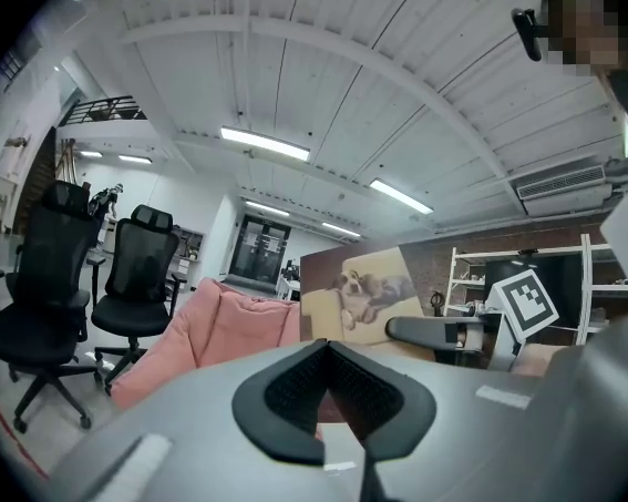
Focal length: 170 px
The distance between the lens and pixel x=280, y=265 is 5.22 m.
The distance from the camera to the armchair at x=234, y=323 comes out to 0.77 m.
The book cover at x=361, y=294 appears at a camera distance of 0.21 m.
